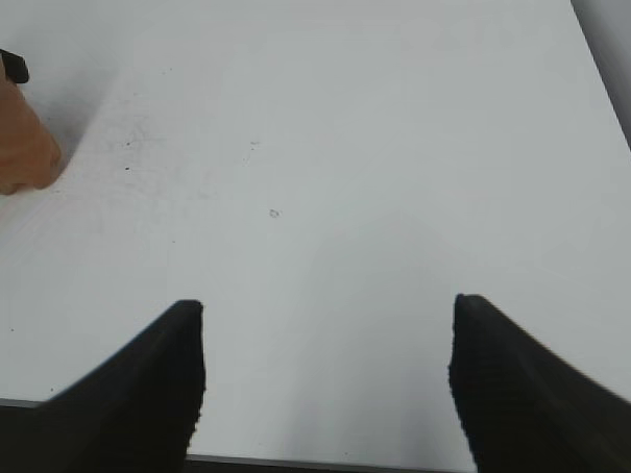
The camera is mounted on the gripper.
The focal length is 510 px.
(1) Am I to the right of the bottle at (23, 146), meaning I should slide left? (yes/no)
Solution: yes
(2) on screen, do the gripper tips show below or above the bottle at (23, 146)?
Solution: below
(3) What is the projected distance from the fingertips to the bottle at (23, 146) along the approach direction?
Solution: 28.3 centimeters
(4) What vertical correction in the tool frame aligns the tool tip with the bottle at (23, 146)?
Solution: 2.8 centimeters down
